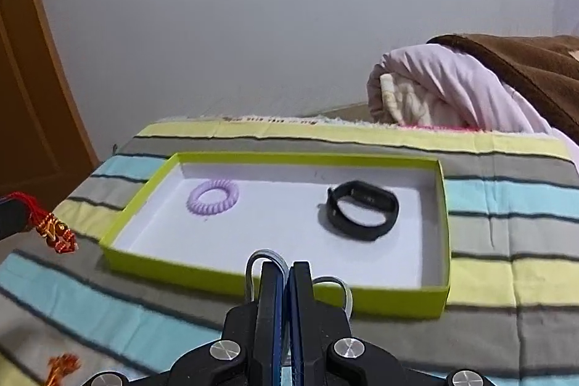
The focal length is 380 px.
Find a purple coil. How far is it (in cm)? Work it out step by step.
Location: (203, 208)
Opposite edges: (187, 200), (239, 194)
Apparent span = sqrt((239 - 187)^2 + (200 - 194)^2) = 52 px
Physical span: about 5.5 cm
Depth = focal length * physical span / apparent span = 380 * 5.5 / 52 = 40.2 cm
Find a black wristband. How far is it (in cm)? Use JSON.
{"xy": [370, 197], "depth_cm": 33.3}
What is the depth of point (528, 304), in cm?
21.9
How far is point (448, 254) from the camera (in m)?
0.24
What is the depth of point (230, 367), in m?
0.07
